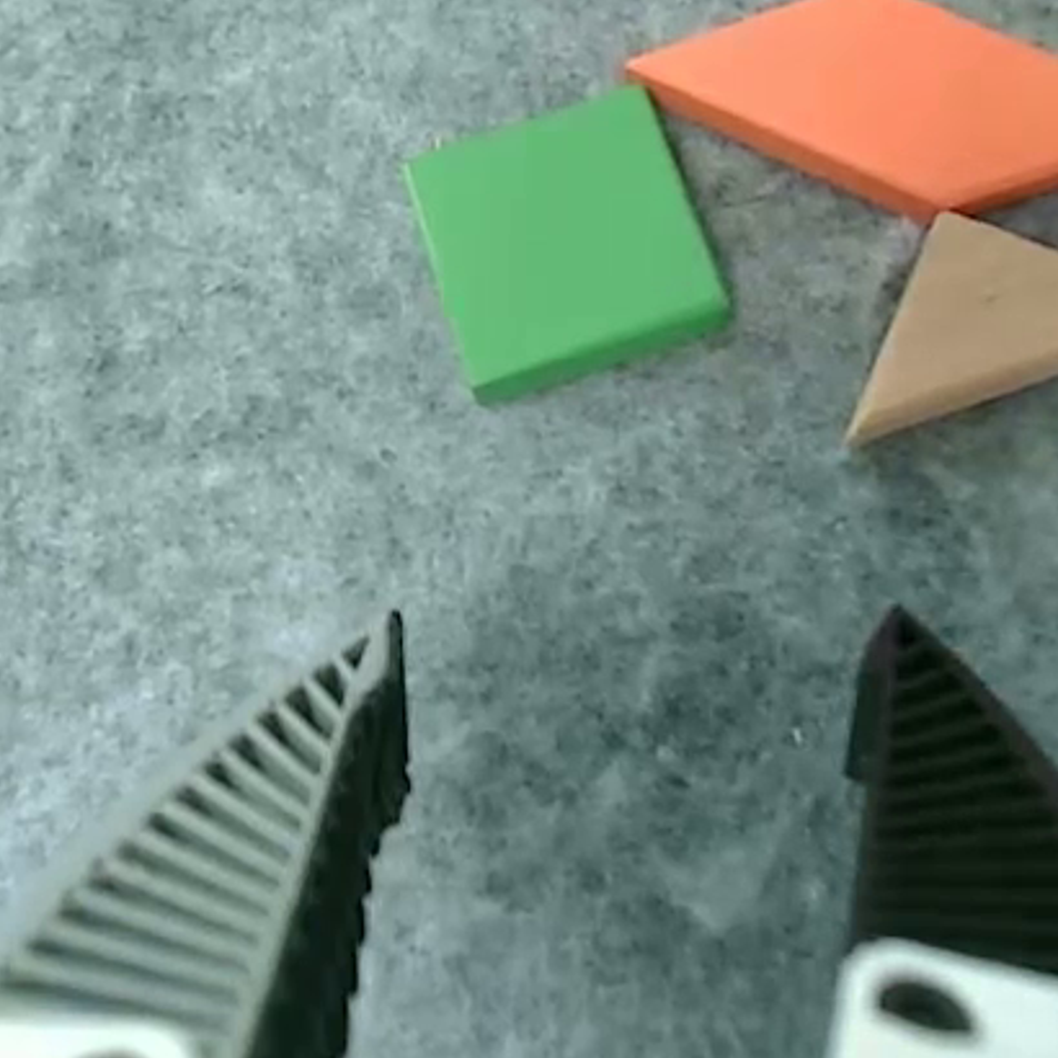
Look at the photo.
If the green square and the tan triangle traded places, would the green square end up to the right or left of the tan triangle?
Right.
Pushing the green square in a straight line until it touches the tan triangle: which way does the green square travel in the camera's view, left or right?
Right.
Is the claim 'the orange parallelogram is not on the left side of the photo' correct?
Yes.
